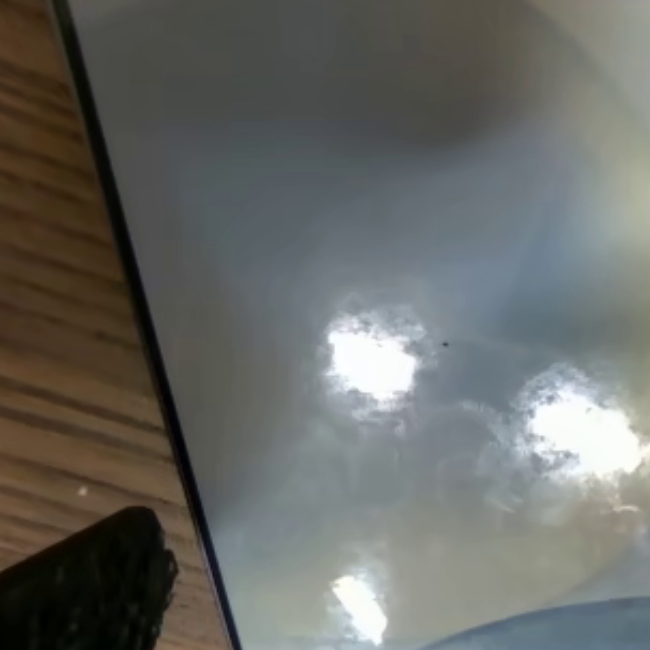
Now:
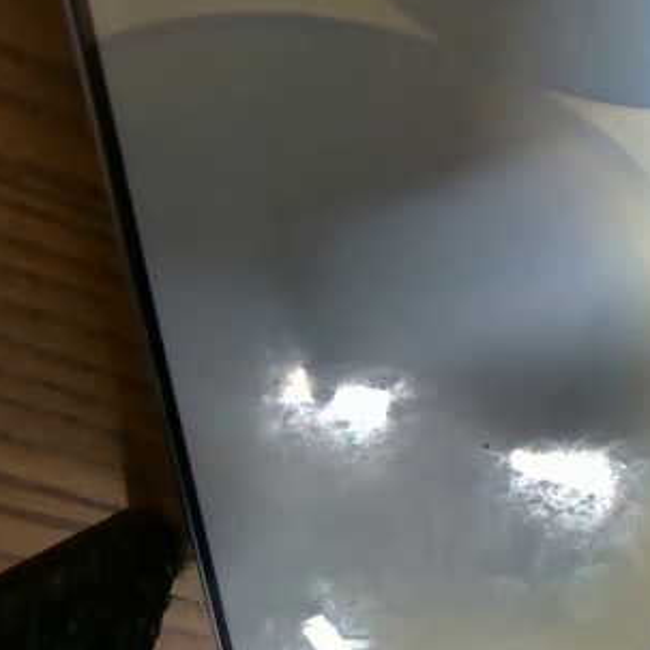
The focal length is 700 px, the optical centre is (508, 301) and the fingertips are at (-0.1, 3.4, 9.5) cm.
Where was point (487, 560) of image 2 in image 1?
[461, 470]
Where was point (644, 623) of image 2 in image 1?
[611, 532]
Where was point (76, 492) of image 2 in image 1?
[62, 393]
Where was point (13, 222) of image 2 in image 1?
out of view
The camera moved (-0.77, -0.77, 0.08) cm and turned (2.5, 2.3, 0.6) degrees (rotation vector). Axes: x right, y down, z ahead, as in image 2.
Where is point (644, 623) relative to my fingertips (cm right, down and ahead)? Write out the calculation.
In image 1: (611, 532)
Lens distortion: small
With the camera's turn undone = (611, 532) rotated by (-2.5, -2.3, -0.6) degrees = (586, 564)
Disparity in y = 564 - 623 = -59 px
Pixels from centre = 564 - 301 = 263 px
Depth = (focal length * move down - pixels from centre * move ahead) / disparity = (700 * (-0.77) - 263 * 0.08) / (-59) = (-539 - 21.04) / (-59) = -560.04 / (-59) = 9.5 cm
Right of the camera = (x - centre x) * depth / focal length = (644 - 508) * 9.5 / 700 = 1.8 cm
Down from the camera = (y - centre y) * depth / focal length = (623 - 301) * 9.5 / 700 = 4.4 cm
From the fingertips = (right, down, depth) - fingertips = (1.8, 4.4, 9.5) - (-0.1, 3.4, 9.5) = (1.9, 1.0, 0.0) cm
Between the fingers? yes
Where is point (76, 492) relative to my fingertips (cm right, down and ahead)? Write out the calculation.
In image 1: (62, 393)
Lens distortion: small
With the camera's turn undone = (62, 393) rotated by (-2.5, -2.3, -0.6) degrees = (19, 432)
Disparity in y = 432 - 492 = -60 px
Pixels from centre = 432 - 301 = 131 px
Depth = (focal length * move down - pixels from centre * move ahead) / disparity = (700 * (-0.77) - 131 * 0.08) / (-60) = (-539 - 10.48) / (-60) = -549.48 / (-60) = 9.2 cm
Right of the camera = (x - centre x) * depth / focal length = (76 - 508) * 9.2 / 700 = -5.7 cm
Down from the camera = (y - centre y) * depth / focal length = (492 - 301) * 9.2 / 700 = 2.5 cm
From the fingertips = (right, down, depth) - fingertips = (-5.7, 2.5, 9.2) - (-0.1, 3.4, 9.5) = (-5.6, -0.9, -0.3) cm
Between the fingers? no
